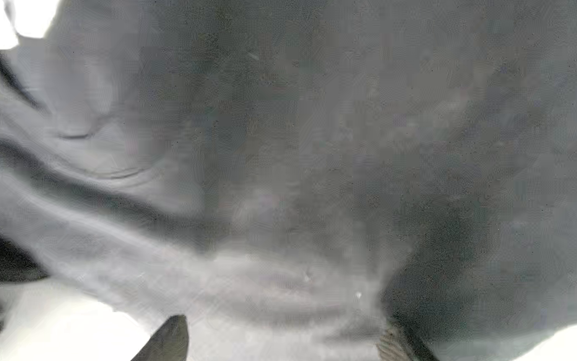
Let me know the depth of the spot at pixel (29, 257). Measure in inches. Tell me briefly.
Estimated at 5.8 inches.
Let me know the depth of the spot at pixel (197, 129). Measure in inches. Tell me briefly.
Estimated at 3.8 inches.
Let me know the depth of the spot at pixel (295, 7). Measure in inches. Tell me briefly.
Estimated at 3.1 inches.
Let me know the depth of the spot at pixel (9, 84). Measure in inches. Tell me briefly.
Estimated at 4.6 inches.
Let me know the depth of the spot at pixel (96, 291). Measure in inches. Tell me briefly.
Estimated at 5.7 inches.
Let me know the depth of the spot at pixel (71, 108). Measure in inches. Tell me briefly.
Estimated at 3.9 inches.
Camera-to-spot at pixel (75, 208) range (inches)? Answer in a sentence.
The depth is 4.9 inches.
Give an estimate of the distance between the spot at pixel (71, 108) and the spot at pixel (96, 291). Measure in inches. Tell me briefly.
Around 3.6 inches, point to point.
